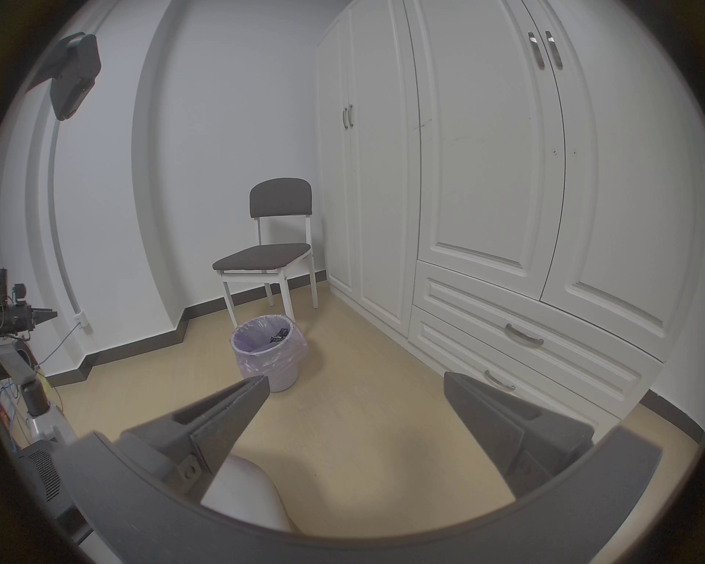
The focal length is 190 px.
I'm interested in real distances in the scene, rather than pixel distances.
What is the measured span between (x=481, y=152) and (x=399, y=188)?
302 millimetres

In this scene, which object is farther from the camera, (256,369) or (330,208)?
(330,208)

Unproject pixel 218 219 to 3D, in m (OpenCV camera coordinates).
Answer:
(-0.855, -0.405, 1.026)

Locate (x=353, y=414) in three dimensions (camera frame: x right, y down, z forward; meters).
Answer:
(0.004, 0.448, 0.570)

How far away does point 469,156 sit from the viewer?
15.20 inches

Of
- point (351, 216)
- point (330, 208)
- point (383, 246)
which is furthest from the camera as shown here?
point (330, 208)

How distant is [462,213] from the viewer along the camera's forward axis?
18.02 inches

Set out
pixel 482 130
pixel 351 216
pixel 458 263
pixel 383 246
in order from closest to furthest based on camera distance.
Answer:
pixel 482 130 → pixel 458 263 → pixel 383 246 → pixel 351 216

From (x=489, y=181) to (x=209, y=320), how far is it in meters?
1.552

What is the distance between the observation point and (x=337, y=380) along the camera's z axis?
0.713 metres

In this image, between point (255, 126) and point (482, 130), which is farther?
point (255, 126)

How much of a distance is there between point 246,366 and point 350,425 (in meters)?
0.381

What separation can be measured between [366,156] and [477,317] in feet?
2.375

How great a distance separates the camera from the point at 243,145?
94.7 centimetres

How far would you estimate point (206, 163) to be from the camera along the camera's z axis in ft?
2.839

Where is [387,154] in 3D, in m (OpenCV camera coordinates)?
(0.129, -0.471, 0.609)

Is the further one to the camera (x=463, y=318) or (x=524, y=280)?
(x=463, y=318)

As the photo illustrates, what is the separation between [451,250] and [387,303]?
401 millimetres

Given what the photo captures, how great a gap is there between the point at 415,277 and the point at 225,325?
3.683ft

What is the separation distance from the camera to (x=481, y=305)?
0.474 metres

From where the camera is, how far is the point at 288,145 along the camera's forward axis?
43.11 inches

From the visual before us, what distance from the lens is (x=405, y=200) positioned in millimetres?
612

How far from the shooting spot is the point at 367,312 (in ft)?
3.439
